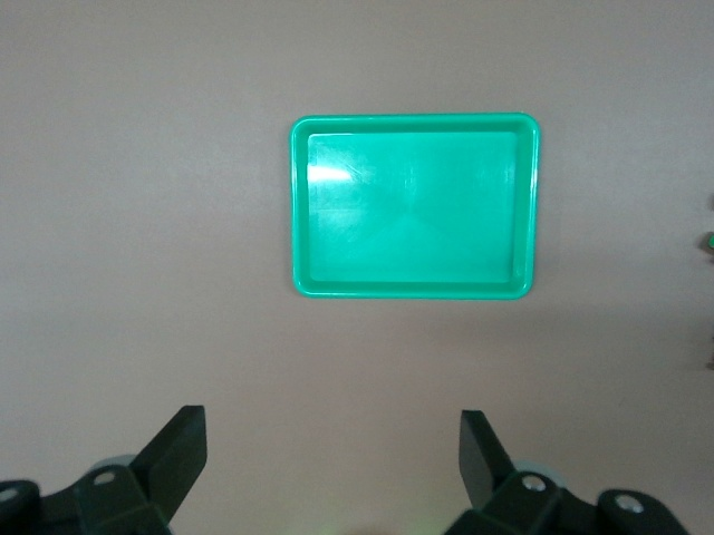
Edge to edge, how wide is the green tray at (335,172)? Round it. 34 centimeters
